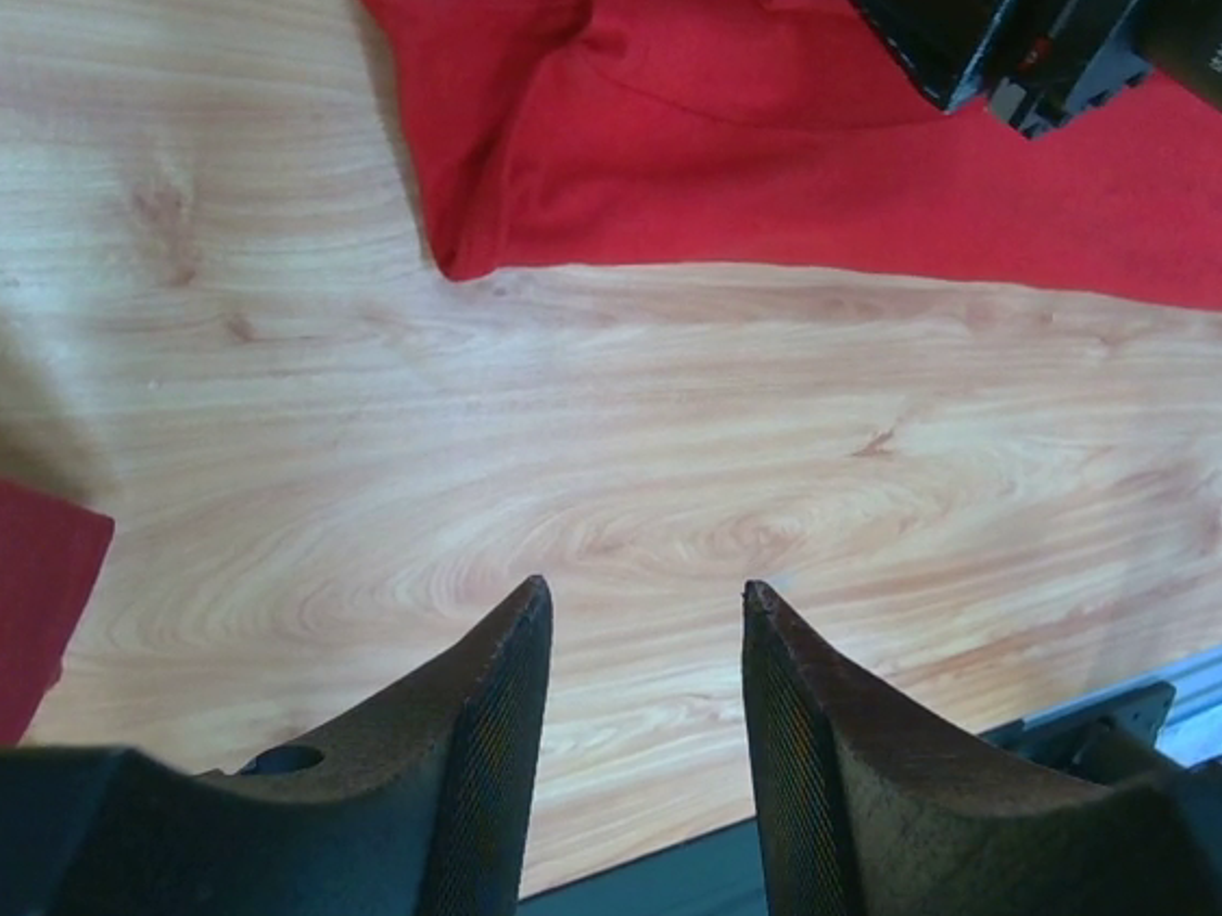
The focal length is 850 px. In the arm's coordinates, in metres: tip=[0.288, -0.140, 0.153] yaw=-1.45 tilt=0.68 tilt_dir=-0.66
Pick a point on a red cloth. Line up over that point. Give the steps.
Red cloth: at (20, 550)
Spot straight below the gripper: (419, 393)
Error right in the picture: about -0.103 m
Error up in the picture: about -0.009 m
Picture right, in the arm's axes = (cos(yaw), sin(yaw)) = (cos(-1.45), sin(-1.45)) = (0.121, -0.993)
Picture up, in the arm's axes = (-sin(yaw), cos(yaw)) = (0.993, 0.121)
Move = error right * picture right + error up * picture up = -0.103 * (0.121, -0.993) + (-0.009) * (0.993, 0.121) = (-0.021, 0.101) m
Target = tip + move = (0.288, -0.140) + (-0.021, 0.101) = (0.267, -0.039) m
Distance to move = sqrt((-0.021)^2 + 0.101^2) = 0.103 m
Lined up before moving (within 0.02 m)? 0.103 >= 0.02, so no
